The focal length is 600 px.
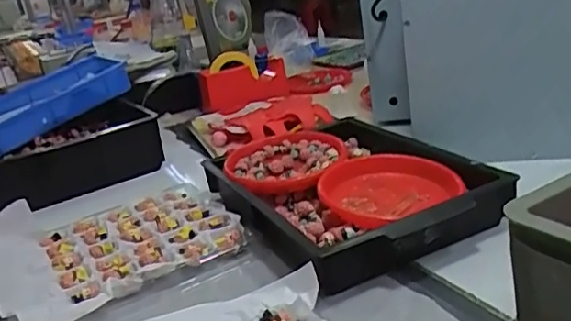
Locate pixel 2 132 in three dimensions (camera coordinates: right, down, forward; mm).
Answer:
(-607, -60, 1280)

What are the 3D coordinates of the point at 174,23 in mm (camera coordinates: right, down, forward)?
(-320, -397, 1725)

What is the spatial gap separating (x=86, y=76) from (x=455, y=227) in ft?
3.118

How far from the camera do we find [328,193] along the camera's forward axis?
803 mm

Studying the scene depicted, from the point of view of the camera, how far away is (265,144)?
961 mm

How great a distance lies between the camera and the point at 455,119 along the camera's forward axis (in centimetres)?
101.7

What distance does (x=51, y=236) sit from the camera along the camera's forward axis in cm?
83.3

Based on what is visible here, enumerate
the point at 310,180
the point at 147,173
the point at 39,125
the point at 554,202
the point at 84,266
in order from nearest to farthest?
1. the point at 554,202
2. the point at 84,266
3. the point at 310,180
4. the point at 147,173
5. the point at 39,125

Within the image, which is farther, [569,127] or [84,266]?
[569,127]

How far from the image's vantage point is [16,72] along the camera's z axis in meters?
2.459

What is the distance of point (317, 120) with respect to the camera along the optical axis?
45.71 inches

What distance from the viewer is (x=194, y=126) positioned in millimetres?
1340

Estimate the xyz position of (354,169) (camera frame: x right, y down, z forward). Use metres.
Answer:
(0.097, 0.012, 0.835)

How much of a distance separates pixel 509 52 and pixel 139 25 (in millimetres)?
1255

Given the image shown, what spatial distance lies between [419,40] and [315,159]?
240 mm

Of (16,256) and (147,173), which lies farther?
(147,173)

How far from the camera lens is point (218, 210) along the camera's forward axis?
33.47 inches

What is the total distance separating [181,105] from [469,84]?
86.5cm

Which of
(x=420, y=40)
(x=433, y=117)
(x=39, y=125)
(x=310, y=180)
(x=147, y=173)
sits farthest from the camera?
(x=39, y=125)

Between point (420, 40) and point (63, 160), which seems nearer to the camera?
point (420, 40)

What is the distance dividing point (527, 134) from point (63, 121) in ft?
3.069

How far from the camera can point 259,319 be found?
0.577 metres

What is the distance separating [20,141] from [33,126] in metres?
0.071
